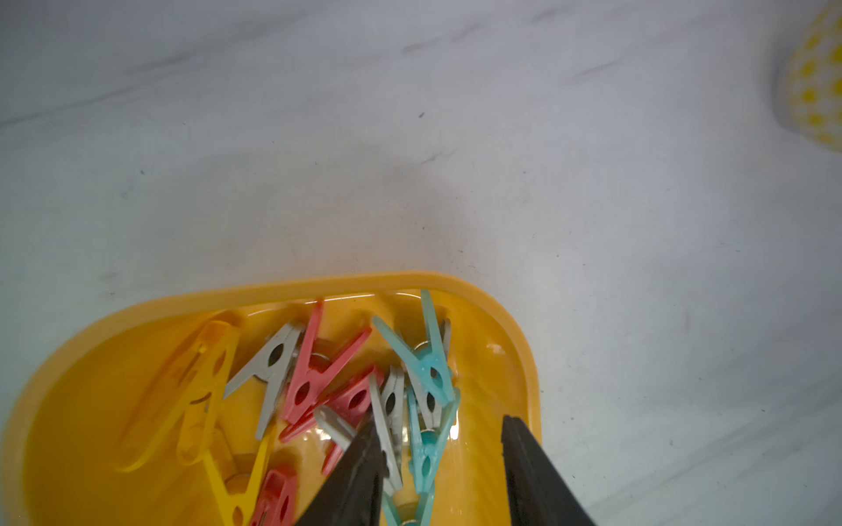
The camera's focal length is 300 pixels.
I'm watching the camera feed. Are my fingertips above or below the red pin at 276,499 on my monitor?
Above.
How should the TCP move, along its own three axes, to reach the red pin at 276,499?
Left by 76 mm, down by 73 mm and forward by 17 mm.
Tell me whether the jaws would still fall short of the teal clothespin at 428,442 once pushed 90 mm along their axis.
No.
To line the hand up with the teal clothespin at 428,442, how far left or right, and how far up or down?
Left by 2 mm and down by 62 mm.
